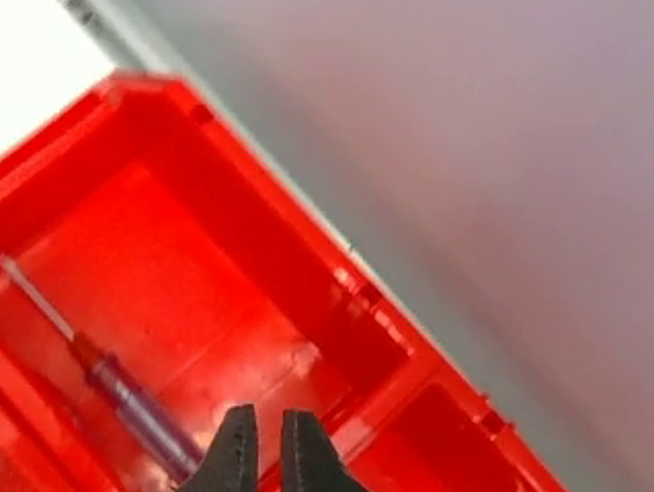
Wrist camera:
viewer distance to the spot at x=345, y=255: 288 millimeters
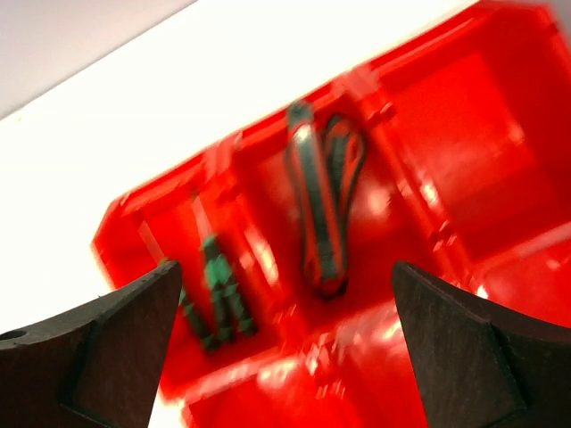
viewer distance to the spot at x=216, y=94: 339 millimeters
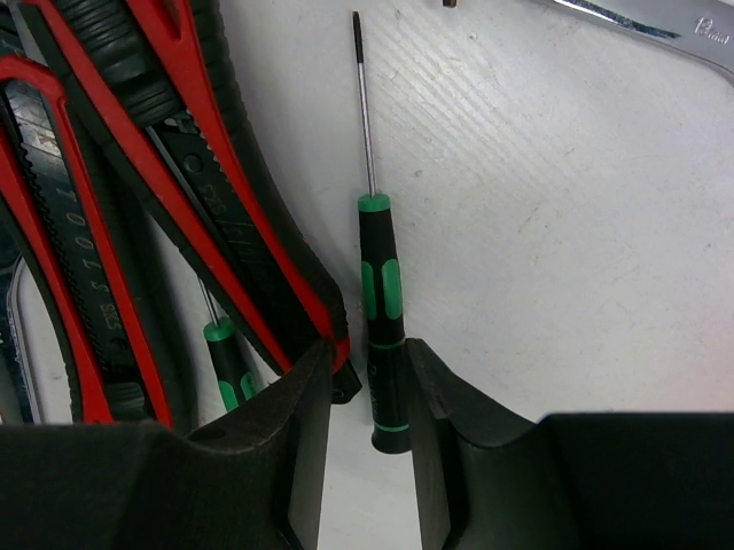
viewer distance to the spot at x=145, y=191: 114 millimeters
